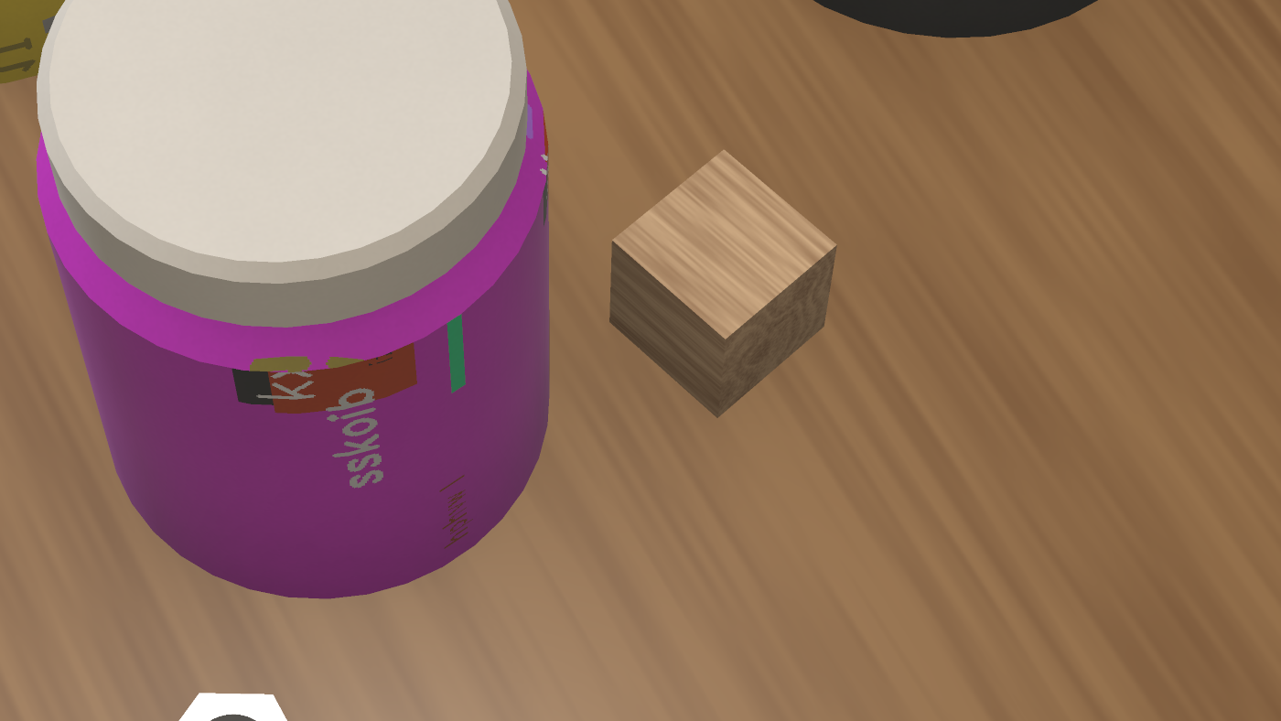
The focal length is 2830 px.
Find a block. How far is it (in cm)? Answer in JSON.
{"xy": [720, 282], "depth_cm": 44.8}
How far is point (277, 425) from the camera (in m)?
0.392
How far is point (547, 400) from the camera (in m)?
0.450
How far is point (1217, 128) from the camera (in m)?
0.497
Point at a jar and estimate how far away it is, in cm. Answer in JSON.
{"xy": [305, 274], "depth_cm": 36.5}
